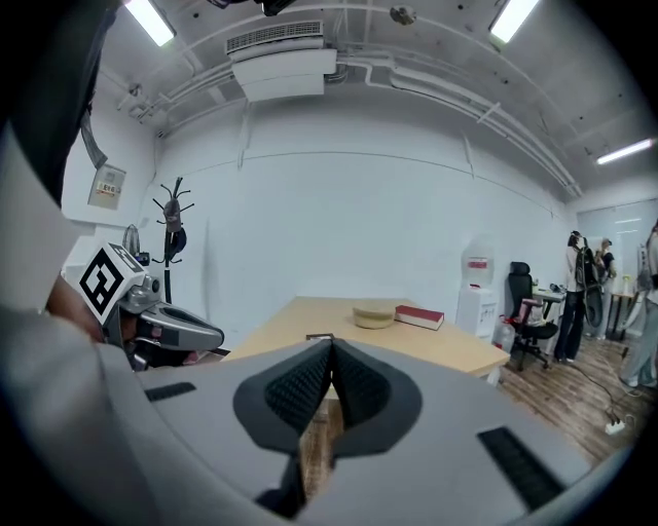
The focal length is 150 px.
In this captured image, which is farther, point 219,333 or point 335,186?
point 335,186

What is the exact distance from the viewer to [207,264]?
4.681 ft

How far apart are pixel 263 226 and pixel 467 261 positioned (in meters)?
2.038

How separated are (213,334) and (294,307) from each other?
2.977 ft

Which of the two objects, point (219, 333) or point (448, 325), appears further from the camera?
point (448, 325)

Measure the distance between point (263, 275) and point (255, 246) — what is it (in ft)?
0.981

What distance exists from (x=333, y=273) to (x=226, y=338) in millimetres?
1389

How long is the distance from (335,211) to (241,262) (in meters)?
1.042

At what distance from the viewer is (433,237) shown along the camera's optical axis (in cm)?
133.6

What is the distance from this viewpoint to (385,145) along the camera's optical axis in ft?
4.401

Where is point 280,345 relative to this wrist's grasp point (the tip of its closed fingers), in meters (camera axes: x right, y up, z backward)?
(-0.189, -0.259, -0.431)

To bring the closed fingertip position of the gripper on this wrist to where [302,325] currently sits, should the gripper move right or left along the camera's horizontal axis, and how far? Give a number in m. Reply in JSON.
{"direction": "left", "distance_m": 0.138}

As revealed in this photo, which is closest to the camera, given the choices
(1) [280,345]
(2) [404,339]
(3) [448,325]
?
(1) [280,345]

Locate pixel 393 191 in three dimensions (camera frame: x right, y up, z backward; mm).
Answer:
(588, 692, -1346)

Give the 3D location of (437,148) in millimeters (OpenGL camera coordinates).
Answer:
(1203, 1316, -1317)

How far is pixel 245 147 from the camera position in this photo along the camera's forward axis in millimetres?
1397

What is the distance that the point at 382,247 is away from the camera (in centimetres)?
135.6

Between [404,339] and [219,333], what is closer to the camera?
[219,333]

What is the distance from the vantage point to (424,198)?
4.378 feet

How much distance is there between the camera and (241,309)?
1.417 m

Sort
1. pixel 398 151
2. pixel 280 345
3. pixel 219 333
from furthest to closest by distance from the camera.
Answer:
pixel 398 151 → pixel 280 345 → pixel 219 333

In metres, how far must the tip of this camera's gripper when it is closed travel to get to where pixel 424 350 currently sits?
0.601

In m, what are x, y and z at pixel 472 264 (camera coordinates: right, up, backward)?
(1.366, -0.005, -1.203)

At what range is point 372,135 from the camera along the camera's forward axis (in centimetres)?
134.4

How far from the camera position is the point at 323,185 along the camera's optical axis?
1.369 m

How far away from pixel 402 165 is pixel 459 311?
1.602 metres

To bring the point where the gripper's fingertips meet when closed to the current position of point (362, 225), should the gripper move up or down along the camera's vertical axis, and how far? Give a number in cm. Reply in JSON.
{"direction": "up", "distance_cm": 40.0}
